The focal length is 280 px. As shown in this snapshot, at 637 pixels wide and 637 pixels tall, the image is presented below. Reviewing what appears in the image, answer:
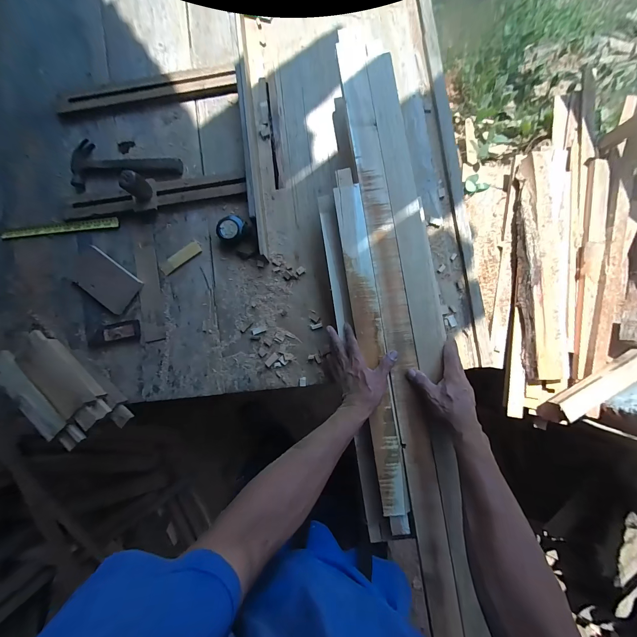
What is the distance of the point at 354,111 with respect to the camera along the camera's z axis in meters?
0.564

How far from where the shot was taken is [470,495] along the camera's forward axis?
39.4cm

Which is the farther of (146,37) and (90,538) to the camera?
(90,538)

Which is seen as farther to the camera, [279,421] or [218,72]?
[279,421]

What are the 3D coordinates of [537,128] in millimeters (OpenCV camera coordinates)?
(745, -647, 968)

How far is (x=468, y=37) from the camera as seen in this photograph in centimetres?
122.3

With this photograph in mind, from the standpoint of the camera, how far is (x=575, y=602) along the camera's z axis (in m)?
1.200

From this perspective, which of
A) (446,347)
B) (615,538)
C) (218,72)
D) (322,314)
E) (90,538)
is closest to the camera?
(446,347)

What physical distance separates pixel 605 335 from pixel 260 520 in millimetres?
971

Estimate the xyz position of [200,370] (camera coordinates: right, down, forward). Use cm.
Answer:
(-27.0, 12.0, 64.9)

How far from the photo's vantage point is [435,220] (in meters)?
0.642

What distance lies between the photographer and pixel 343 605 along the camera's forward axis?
31.1cm

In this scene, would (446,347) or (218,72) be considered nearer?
(446,347)

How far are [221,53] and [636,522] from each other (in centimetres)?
172.6

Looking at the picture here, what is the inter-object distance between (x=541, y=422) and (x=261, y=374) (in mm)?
791

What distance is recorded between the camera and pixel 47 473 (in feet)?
4.159

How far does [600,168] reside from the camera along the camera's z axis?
85.7cm

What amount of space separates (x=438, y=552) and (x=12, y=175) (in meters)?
1.284

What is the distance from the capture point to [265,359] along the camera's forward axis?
0.636 m

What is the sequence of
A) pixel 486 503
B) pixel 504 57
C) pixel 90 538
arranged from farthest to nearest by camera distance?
pixel 90 538 → pixel 504 57 → pixel 486 503

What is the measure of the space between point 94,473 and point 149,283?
134.7 centimetres

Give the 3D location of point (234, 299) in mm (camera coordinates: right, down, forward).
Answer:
(-194, -45, 655)

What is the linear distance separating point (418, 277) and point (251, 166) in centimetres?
43.6
